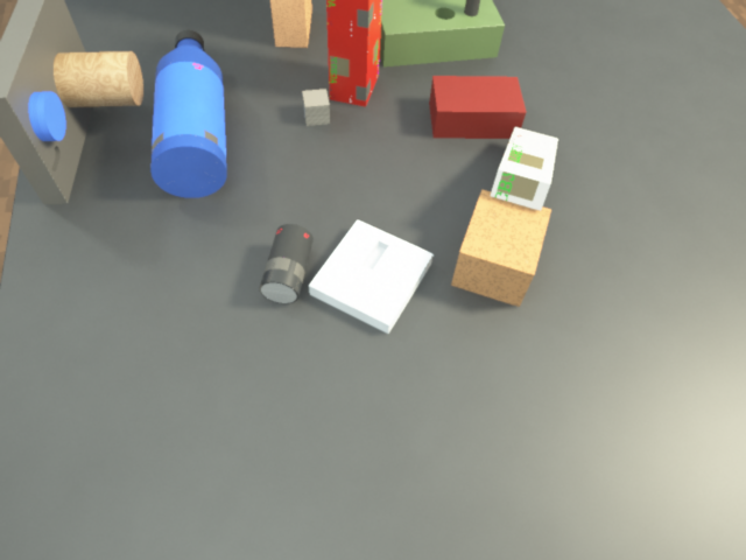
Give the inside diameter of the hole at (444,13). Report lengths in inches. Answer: 1 inch
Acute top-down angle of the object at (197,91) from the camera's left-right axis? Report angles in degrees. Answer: 80°
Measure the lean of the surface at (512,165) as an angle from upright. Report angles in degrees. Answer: 66°
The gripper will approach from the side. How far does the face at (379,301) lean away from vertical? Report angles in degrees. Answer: 90°
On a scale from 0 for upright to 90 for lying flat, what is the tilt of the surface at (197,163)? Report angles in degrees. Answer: 0°
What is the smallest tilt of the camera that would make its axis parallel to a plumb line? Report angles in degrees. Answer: 34°
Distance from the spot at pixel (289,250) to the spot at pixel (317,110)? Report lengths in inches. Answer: 7 inches
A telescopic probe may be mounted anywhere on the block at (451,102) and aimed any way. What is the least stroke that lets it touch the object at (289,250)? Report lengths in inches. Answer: 7 inches
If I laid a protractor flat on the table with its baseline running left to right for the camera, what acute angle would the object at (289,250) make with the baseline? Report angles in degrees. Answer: 82°
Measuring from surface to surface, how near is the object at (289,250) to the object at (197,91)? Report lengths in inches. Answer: 3 inches
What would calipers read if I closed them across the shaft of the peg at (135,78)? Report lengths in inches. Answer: 2 inches
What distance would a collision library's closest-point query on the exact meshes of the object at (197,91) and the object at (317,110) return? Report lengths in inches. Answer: 3 inches
